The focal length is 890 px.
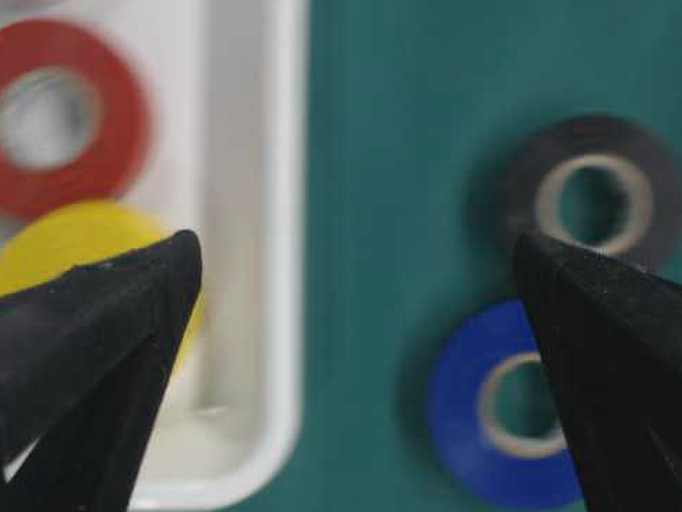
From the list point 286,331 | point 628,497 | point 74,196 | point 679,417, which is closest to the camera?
point 679,417

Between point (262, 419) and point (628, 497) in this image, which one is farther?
point (262, 419)

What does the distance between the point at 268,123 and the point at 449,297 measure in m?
0.098

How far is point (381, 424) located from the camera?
0.343 metres

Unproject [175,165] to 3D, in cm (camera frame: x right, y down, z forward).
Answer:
(-6.5, -3.5, 34.5)

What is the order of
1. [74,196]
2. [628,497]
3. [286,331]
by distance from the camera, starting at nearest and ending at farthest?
[628,497]
[286,331]
[74,196]

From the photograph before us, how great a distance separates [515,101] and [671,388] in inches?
9.93

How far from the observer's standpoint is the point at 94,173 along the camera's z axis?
32.5cm

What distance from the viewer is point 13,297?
0.122 m

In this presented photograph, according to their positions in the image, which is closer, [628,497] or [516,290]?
[628,497]

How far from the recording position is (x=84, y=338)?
0.113 metres

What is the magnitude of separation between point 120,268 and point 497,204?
22.2 cm

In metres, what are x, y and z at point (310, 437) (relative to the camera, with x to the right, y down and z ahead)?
(-0.012, 0.070, 0.344)

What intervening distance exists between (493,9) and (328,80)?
0.228 feet

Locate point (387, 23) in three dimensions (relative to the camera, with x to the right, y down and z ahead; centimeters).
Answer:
(1.8, -9.1, 34.2)

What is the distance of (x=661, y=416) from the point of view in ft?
0.343

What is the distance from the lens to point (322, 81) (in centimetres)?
34.3

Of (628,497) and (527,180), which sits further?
(527,180)

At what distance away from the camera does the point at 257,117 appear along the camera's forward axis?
320mm

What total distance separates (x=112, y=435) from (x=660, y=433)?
0.077 meters

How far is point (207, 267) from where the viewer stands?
0.344m

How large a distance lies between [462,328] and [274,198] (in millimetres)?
84

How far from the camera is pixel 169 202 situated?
13.58 inches
